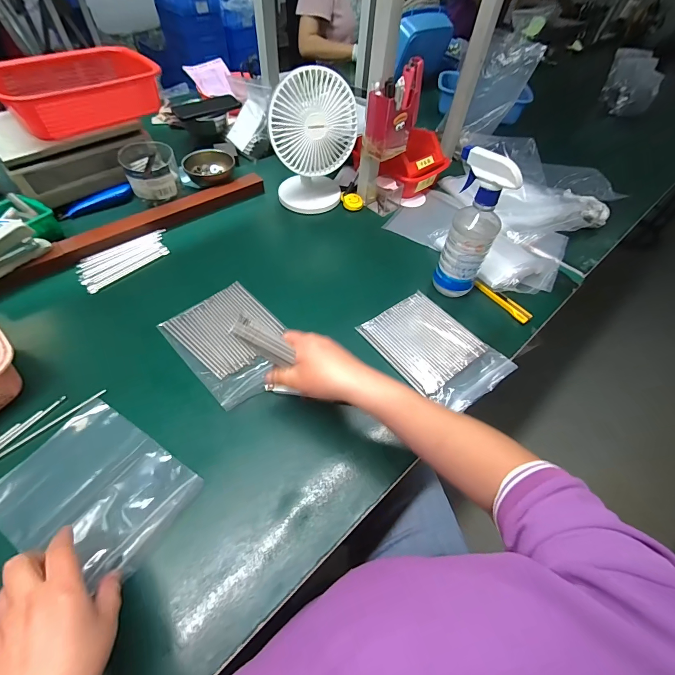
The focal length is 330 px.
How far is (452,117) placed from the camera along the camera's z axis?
0.829m

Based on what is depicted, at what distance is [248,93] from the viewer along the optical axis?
811mm

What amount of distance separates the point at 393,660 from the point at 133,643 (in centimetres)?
24.2

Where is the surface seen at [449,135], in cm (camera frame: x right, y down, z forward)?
(28.8, -51.8, 85.5)

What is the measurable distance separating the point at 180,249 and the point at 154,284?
3.82 inches

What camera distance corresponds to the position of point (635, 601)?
18.4 centimetres

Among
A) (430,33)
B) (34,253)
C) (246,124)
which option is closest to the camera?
(34,253)

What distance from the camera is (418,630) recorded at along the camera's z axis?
23.4 cm

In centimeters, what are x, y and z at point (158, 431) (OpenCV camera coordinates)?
(-22.1, 11.6, 41.2)

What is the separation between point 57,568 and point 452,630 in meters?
0.304

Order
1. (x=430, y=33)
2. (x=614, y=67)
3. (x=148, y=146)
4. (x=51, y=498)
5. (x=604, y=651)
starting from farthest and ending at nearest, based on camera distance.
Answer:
(x=614, y=67) → (x=430, y=33) → (x=148, y=146) → (x=51, y=498) → (x=604, y=651)

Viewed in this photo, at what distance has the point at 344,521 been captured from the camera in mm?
366

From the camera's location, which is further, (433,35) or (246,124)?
(433,35)

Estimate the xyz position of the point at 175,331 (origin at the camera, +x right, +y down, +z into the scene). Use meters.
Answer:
(-0.247, -0.010, 0.508)

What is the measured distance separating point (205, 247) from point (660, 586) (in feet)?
2.779

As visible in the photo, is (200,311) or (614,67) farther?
(614,67)

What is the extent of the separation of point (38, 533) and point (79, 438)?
0.101 metres

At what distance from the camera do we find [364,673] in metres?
0.220

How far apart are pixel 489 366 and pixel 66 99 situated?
2.858 feet

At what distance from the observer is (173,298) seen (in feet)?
2.540

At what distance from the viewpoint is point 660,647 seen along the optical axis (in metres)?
0.164

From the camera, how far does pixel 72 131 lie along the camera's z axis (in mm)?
639

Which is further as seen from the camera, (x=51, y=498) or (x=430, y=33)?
(x=430, y=33)
